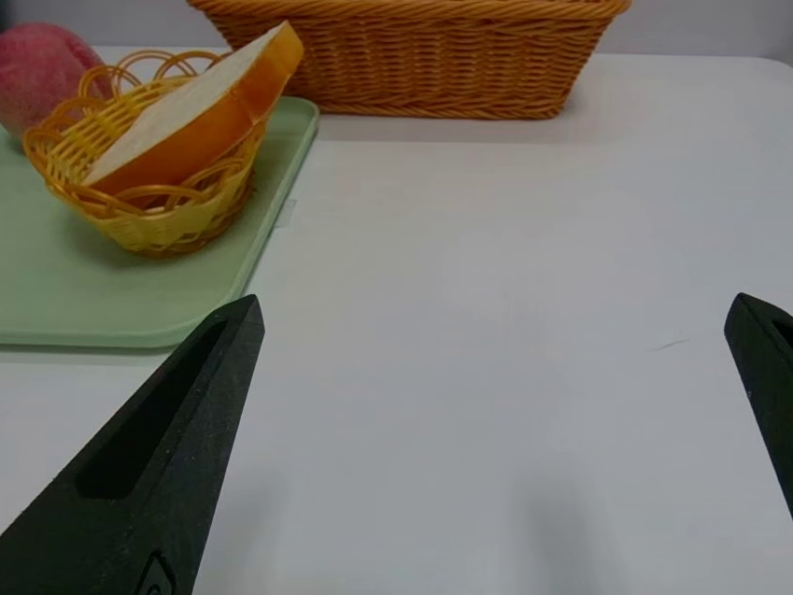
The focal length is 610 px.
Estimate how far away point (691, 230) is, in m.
0.333
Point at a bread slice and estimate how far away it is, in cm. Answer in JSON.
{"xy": [200, 120], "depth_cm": 27.0}
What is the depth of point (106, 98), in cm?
39.2
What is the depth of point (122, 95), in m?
0.342
